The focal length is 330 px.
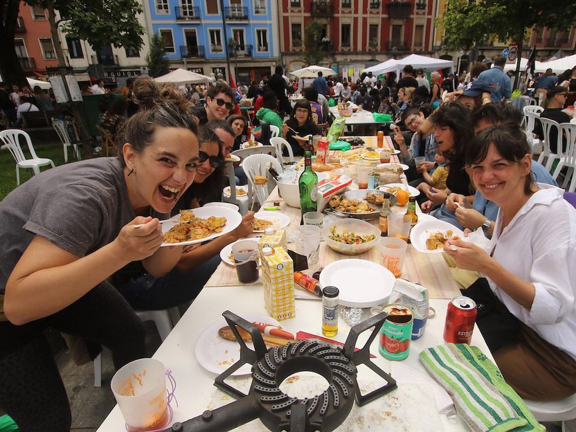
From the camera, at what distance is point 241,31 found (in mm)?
33378

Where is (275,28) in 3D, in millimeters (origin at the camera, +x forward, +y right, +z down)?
(33315, -1300, -19060)

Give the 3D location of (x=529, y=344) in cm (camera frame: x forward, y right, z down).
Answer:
(152, 112, 60)

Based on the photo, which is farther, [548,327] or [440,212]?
[440,212]

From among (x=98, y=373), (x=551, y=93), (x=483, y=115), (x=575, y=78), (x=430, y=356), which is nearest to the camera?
(x=430, y=356)

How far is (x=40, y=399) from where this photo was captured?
1515 mm

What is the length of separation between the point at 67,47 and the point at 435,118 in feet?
117

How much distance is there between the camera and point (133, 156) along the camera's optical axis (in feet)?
4.95

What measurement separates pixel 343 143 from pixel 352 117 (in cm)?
413

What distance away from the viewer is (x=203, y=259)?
2199 mm

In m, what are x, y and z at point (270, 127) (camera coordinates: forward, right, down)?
(5.98, -0.32, -1.63)

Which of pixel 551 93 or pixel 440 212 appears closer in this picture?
pixel 440 212

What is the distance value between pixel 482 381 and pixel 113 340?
1849 mm

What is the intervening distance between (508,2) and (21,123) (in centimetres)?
1783

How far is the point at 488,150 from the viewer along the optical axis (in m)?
1.75

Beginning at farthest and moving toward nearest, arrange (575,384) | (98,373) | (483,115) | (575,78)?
(575,78)
(483,115)
(98,373)
(575,384)

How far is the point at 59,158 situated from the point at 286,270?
10.3 metres

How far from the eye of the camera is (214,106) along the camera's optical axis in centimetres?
500

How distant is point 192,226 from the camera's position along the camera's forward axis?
6.65 feet

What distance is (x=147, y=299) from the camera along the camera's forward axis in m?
2.25

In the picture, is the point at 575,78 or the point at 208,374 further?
the point at 575,78

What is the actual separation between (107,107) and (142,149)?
8442 millimetres

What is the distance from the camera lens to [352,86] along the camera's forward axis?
17625 millimetres
